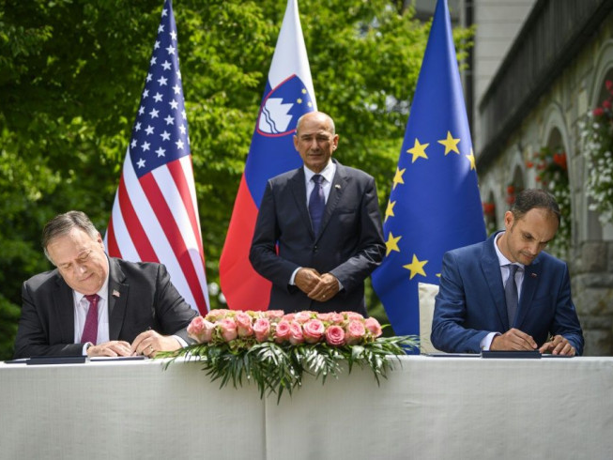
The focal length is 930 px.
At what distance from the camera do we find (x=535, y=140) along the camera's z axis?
12.5 m

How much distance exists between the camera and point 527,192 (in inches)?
146

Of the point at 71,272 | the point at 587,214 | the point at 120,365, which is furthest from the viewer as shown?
the point at 587,214

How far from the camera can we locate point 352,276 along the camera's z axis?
4.69m

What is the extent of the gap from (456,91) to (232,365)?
361 centimetres

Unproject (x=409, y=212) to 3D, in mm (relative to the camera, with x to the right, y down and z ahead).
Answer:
(638, -107, 5772)

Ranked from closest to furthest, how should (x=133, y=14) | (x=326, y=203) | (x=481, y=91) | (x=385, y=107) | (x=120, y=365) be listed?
1. (x=120, y=365)
2. (x=326, y=203)
3. (x=133, y=14)
4. (x=385, y=107)
5. (x=481, y=91)

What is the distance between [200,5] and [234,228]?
3.01 meters

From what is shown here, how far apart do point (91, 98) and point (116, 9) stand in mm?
1104

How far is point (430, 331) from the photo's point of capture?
163 inches

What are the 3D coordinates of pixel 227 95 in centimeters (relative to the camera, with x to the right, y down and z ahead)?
(-92, -157, 1088)

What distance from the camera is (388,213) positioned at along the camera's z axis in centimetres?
588

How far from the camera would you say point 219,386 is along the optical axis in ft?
9.27

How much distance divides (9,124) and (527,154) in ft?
25.6

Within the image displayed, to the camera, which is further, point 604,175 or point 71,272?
point 604,175

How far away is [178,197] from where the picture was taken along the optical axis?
20.3ft

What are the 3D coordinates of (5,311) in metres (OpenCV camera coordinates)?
(-4.18, 1.13, 12.98)

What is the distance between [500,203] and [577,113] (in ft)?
22.9

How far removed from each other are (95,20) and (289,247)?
12.3ft

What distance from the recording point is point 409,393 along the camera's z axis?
9.29ft

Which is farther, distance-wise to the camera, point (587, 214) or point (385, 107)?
point (385, 107)

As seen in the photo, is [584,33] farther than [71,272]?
Yes

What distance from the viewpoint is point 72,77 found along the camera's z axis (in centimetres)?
835
